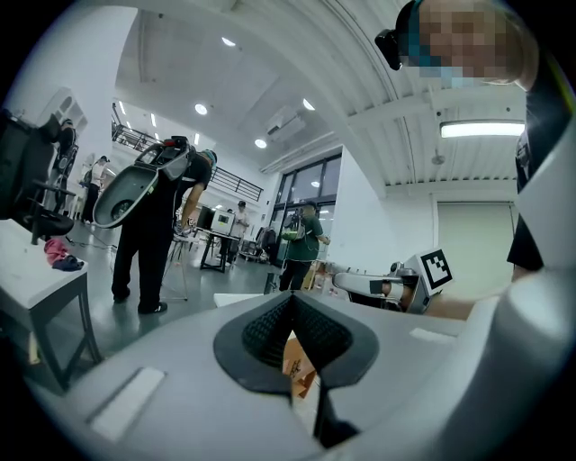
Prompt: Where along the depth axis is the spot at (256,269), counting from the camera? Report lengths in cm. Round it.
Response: 375 cm

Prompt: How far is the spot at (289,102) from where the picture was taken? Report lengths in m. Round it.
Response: 3.57 m

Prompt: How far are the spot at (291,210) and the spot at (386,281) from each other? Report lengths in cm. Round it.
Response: 534 cm

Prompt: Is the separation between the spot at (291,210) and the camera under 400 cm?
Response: No

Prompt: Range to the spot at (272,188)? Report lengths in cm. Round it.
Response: 628 cm

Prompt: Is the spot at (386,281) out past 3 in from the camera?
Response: Yes

